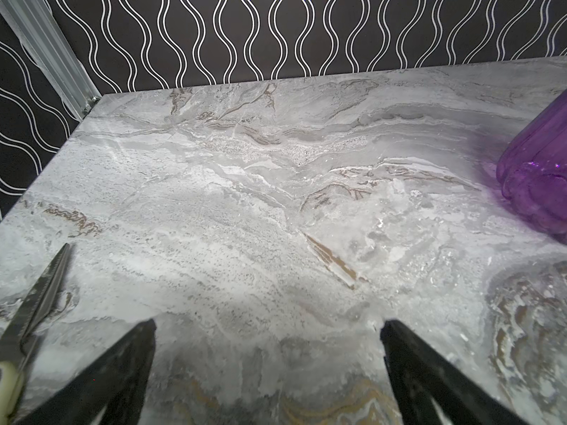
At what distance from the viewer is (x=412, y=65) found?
40.7 centimetres

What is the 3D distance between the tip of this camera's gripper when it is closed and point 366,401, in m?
0.076

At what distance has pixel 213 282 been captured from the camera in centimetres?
17.0

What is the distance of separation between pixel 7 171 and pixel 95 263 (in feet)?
0.738

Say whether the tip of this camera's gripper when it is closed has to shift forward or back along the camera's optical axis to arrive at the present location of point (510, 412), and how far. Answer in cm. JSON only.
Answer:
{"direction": "back", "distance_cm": 3.6}

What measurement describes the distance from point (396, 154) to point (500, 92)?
0.201m

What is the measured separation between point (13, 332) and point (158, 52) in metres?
0.371

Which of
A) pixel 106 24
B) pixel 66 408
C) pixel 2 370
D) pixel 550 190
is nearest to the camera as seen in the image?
pixel 66 408

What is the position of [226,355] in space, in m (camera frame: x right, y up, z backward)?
(-0.034, -0.079, -0.143)

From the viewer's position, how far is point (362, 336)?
150mm

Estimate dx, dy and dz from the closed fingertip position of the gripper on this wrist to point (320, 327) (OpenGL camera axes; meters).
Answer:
(0.028, -0.020, -0.056)

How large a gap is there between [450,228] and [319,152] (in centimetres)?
13.1

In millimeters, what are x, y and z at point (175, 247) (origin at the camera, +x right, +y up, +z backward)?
(-87, -25, -187)

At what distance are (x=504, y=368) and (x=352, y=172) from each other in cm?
15.7

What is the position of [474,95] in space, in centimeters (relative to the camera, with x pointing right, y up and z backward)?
(24.8, 14.4, -31.7)

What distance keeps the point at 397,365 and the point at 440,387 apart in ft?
0.074

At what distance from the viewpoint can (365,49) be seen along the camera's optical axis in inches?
15.02

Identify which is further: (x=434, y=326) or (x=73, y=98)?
(x=73, y=98)

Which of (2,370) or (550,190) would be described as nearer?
(2,370)

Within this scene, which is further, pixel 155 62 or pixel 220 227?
pixel 155 62

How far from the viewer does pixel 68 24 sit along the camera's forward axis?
31.2 centimetres

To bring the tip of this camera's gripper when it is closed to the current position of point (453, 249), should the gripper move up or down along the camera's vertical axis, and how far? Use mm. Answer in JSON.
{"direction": "up", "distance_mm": 21}

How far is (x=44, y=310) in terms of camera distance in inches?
6.03

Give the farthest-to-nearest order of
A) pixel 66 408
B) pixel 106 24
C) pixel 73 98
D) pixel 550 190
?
pixel 73 98 → pixel 106 24 → pixel 550 190 → pixel 66 408

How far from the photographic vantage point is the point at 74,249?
0.610ft

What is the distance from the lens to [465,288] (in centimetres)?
16.7

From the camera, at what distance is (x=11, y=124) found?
273 mm
